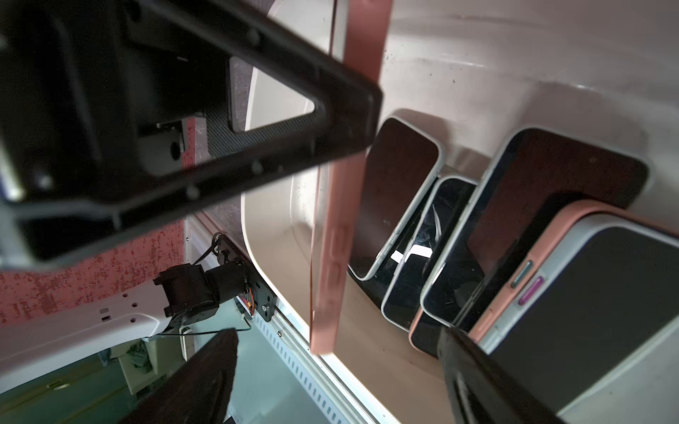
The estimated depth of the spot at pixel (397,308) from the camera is 239 millimetres.
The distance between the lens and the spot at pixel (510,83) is 172 millimetres.
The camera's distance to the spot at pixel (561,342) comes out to 160 millimetres.
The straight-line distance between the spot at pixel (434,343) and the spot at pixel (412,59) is 241 millimetres.
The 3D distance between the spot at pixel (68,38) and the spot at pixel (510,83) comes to 226 millimetres.
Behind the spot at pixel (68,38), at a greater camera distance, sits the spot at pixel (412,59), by 166 millimetres.
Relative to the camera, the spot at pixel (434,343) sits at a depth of 219 millimetres.
